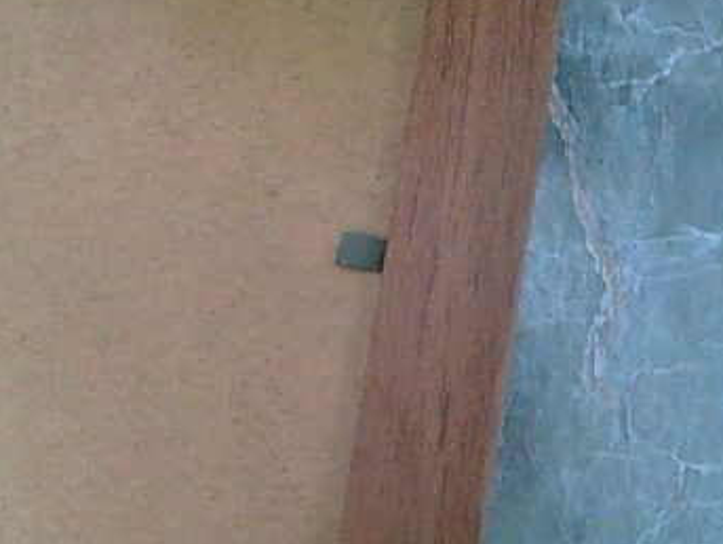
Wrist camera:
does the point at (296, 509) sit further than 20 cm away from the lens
no
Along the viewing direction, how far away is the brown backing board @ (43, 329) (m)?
0.135 m
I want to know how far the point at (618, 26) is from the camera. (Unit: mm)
147 mm
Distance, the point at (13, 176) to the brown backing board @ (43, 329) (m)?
0.026 m
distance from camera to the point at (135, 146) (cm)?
13.8 cm
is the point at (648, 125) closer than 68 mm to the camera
no
